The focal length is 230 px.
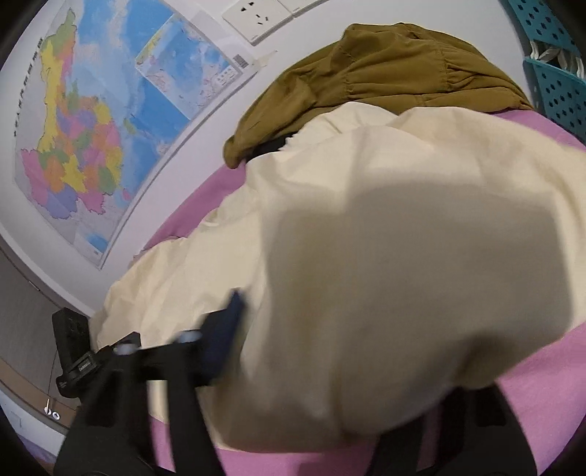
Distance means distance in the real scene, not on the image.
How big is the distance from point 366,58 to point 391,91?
0.052 metres

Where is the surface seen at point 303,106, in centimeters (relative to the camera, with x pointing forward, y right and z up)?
(22.0, 1.2, 15.7)

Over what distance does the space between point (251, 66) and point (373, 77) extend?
231mm

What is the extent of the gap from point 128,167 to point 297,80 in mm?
399

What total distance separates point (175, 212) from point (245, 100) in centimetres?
28.4

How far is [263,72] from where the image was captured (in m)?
0.285

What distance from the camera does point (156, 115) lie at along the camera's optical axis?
1.096ft

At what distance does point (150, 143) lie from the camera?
360 millimetres

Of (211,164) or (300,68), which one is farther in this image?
(211,164)

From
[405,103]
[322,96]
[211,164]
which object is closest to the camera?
[405,103]

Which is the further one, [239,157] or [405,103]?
[239,157]

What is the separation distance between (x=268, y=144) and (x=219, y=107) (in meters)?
0.184

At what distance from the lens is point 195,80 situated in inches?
11.78

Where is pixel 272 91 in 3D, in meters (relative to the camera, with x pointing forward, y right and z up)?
(0.255, -0.028, 0.211)

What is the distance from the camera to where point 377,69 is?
0.156 m

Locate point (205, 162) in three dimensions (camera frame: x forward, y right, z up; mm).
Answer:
(401, -176, 166)

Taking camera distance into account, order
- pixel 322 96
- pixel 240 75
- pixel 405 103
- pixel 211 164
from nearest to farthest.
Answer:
pixel 405 103 → pixel 322 96 → pixel 240 75 → pixel 211 164

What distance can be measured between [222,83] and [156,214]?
0.326 metres

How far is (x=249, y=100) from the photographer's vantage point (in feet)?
1.053

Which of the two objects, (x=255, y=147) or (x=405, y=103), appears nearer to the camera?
(x=405, y=103)

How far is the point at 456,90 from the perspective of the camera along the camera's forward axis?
0.117 m

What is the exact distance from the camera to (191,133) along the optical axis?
36.7 centimetres

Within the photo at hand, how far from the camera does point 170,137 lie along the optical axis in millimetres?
370
